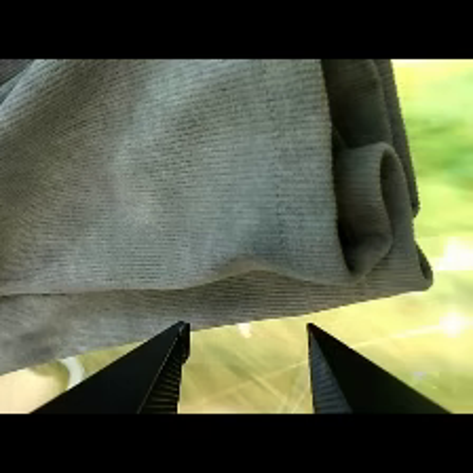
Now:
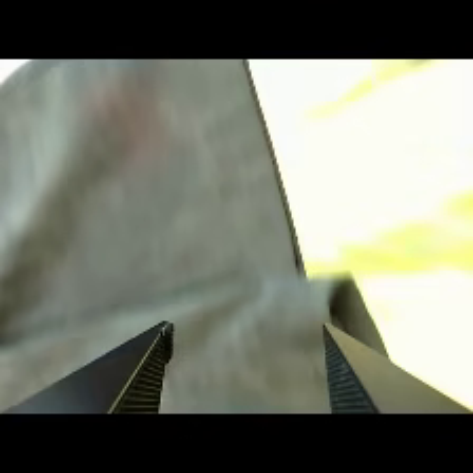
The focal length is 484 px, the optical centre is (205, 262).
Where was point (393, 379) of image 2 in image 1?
on the gripper
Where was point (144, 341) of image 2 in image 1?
on the gripper
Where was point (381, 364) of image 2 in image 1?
on the gripper
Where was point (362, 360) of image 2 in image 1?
on the gripper
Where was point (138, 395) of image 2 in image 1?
on the gripper
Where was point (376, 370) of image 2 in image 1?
on the gripper
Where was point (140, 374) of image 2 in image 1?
on the gripper
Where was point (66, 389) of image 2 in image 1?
on the gripper
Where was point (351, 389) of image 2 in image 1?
on the gripper
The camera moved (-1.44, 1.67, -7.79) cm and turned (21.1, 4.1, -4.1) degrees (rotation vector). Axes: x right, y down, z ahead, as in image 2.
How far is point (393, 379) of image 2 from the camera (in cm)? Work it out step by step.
Match in image 1: it moves with the camera, so can't triangulate
Estimated depth ≈ 12.0 cm
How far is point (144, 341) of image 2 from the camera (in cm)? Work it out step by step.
Match in image 1: it moves with the camera, so can't triangulate
Estimated depth ≈ 14.6 cm
